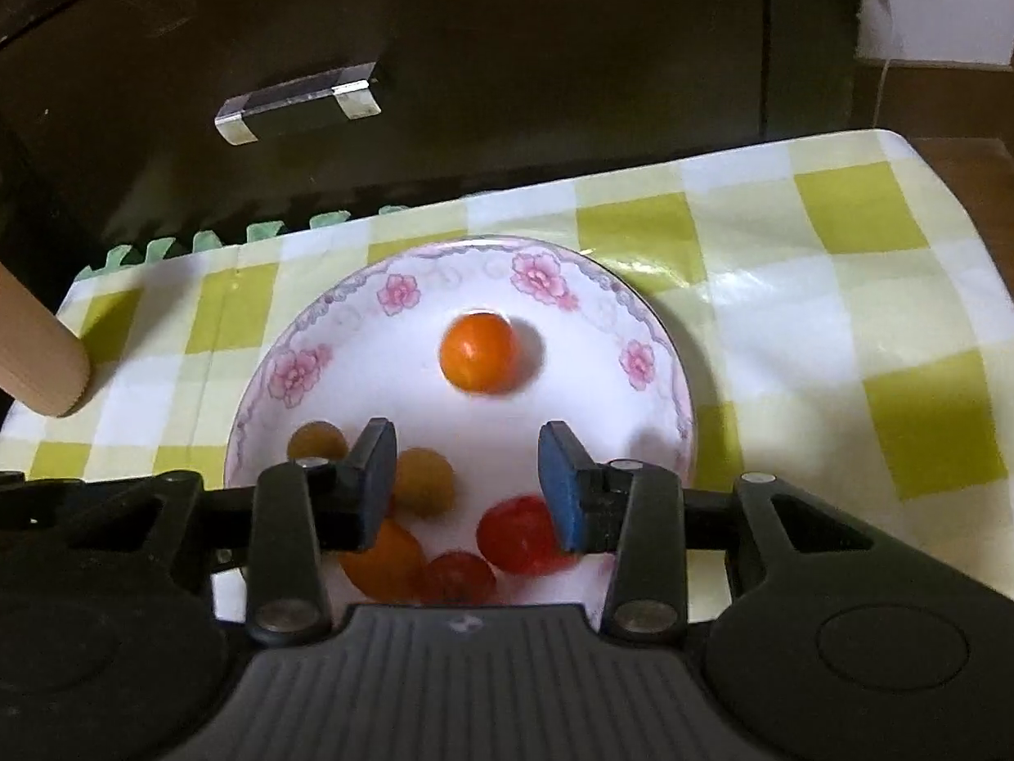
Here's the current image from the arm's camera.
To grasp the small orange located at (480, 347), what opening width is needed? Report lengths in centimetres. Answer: Just about 3.1 centimetres.
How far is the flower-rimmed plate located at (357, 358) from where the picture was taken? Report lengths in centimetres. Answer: That's 27.1 centimetres.
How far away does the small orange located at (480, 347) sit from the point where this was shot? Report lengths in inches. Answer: Estimated at 9.3 inches.
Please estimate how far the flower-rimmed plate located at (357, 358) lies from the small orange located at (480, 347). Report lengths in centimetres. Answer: Roughly 6.5 centimetres.
